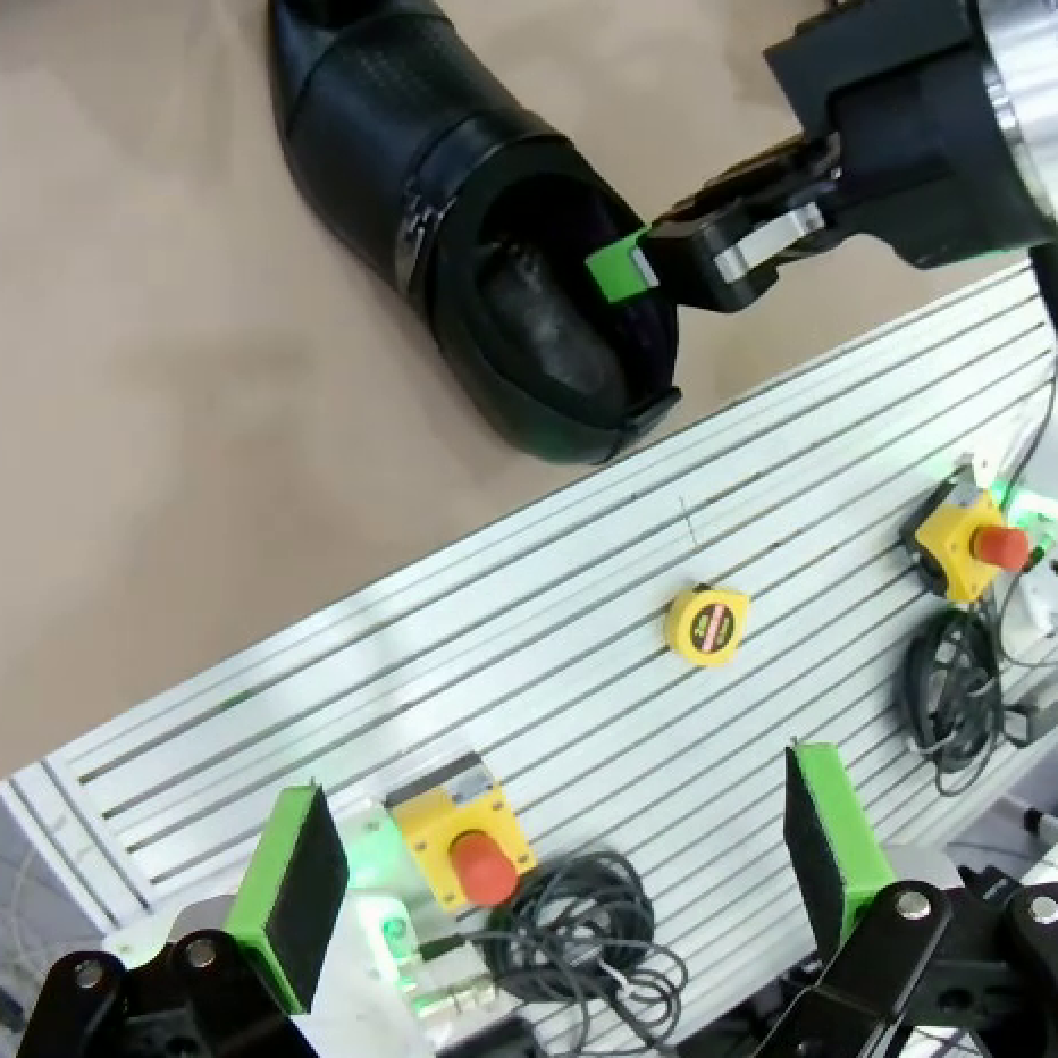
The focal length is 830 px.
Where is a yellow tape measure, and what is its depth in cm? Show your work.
Pixel: (707, 625)
Edges: (696, 666), (712, 586)
Apparent size = √((712 - 696)² + (666 - 586)²) = 82 px
Actual size ≈ 6.1 cm
Distance from the camera = focal length × actual size / apparent size = 830 × 6.1 / 82 = 61.7 cm
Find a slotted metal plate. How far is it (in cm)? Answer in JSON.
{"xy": [729, 566], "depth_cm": 63.0}
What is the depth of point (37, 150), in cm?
28.6
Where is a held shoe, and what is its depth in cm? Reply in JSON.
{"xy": [477, 244], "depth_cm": 28.9}
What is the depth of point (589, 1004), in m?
0.649
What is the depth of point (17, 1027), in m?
1.183
